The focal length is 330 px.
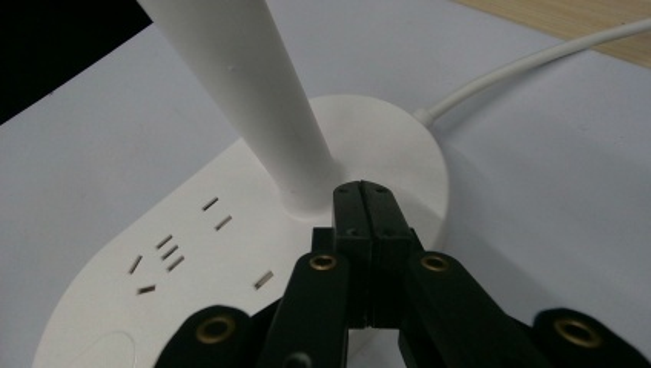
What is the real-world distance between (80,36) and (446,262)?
1.273 feet

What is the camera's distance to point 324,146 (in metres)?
0.111

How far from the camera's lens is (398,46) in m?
0.208

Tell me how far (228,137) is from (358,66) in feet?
0.303

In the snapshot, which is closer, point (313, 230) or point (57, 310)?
point (313, 230)

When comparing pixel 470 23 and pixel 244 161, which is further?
pixel 470 23

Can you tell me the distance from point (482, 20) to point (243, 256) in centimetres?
19.3

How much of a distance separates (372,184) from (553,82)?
0.425ft

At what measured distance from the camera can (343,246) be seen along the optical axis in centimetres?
7.0

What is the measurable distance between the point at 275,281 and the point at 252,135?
54 millimetres

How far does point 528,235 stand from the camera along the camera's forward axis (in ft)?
0.432

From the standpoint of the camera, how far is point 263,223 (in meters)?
0.131

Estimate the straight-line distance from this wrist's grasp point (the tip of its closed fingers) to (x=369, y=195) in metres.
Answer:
0.023

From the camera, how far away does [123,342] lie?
0.397 ft

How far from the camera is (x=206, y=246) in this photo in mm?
133

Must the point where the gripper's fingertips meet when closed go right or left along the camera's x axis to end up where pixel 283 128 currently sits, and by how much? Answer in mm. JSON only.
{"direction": "left", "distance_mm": 20}

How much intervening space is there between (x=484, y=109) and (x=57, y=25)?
1.202 ft

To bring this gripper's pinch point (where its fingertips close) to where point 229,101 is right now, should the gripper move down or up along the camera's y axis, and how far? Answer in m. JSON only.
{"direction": "up", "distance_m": 0.027}

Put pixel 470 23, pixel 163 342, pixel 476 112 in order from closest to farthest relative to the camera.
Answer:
1. pixel 163 342
2. pixel 476 112
3. pixel 470 23

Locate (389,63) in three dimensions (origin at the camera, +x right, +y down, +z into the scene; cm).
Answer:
(3.9, -7.3, 20.3)

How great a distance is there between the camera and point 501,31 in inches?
7.54

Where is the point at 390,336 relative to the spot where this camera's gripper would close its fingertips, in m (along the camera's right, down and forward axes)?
(0.013, 0.045, 0.000)

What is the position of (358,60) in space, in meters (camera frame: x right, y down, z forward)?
(0.021, -0.078, 0.211)

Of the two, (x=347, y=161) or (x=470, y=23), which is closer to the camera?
(x=347, y=161)

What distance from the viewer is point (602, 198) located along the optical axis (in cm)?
13.1

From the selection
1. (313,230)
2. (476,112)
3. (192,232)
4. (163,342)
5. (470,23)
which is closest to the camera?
(313,230)

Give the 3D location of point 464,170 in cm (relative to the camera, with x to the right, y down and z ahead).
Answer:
(6.4, -0.6, 15.3)
